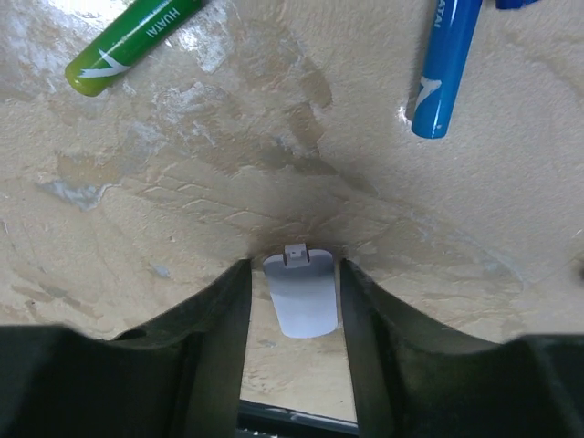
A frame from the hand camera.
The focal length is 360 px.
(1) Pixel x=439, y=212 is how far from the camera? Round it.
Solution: 13 centimeters
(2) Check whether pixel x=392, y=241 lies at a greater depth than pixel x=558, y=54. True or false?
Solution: true
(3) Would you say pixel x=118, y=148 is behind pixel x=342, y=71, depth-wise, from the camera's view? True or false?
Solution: true
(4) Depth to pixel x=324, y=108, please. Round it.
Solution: 11 centimeters
